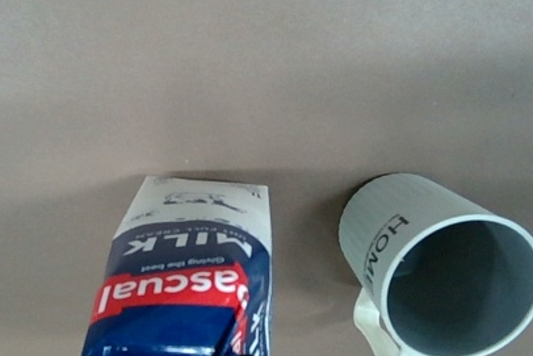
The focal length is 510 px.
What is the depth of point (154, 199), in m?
0.249
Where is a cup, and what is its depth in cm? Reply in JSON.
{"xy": [450, 275], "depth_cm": 31.5}
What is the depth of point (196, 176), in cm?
33.1
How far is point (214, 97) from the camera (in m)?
0.317
